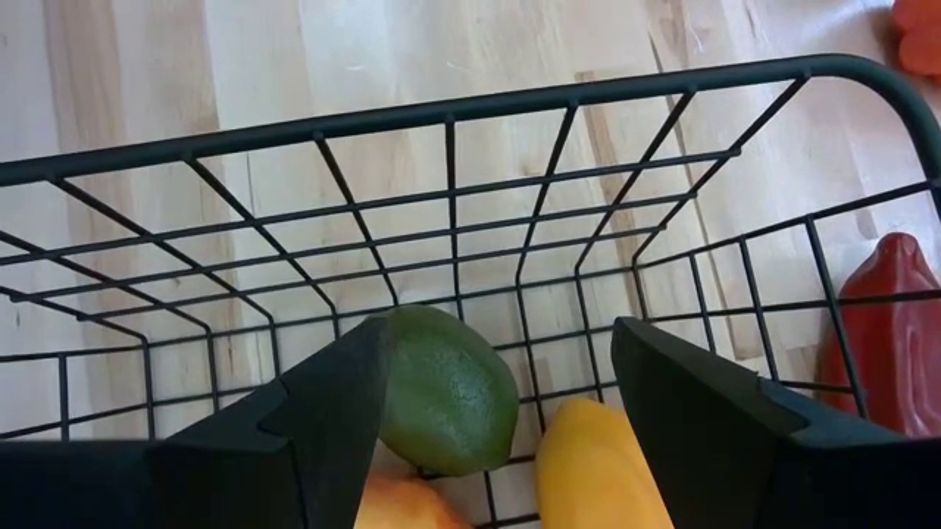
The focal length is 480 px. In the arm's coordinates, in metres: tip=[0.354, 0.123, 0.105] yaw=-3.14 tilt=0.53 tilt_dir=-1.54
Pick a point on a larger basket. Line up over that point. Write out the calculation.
Larger basket: at (440, 112)
Going straight down, the gripper lands at: (495, 342)
Gap right in the picture: about -0.016 m
Gap up in the picture: about 0.048 m
Picture right, in the arm's axes = (cos(yaw), sin(yaw)) = (cos(-3.14), sin(-3.14)) = (-1.000, -0.002)
Picture up, in the arm's axes = (-sin(yaw), cos(yaw)) = (0.002, -1.000)
Move = gap right * picture right + gap up * picture up = -0.016 * (-1.000, -0.002) + 0.048 * (0.002, -1.000) = (0.016, -0.048) m
New position = tip + move = (0.354, 0.123) + (0.016, -0.048) = (0.370, 0.075) m
Length of the move = sqrt(0.016^2 + (-0.048)^2) = 0.051 m
Lined up already (within 0.02 m)? 0.051 >= 0.02, so no
